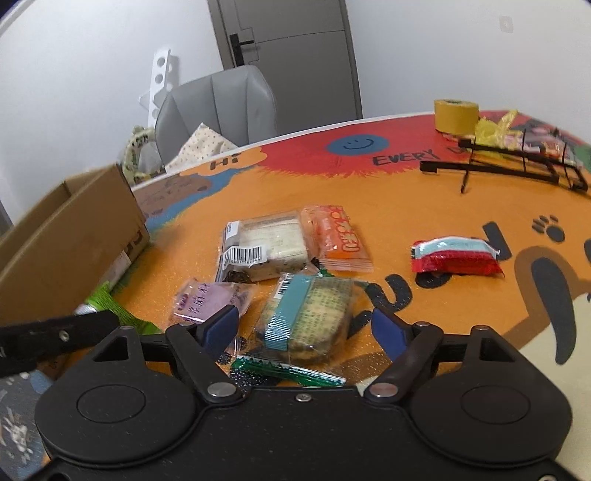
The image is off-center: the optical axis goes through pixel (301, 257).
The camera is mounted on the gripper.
Prompt: Report x, y, z in cm for the yellow tape roll, relative to the camera, with axes x right, y down, z forward.
Response: (24.2, -19.9, 35.4)

Prompt: xyz of the small orange packet relative to the camera, in cm, axes x right, y down, z forward.
Response: (2.5, 0.3, 18.8)

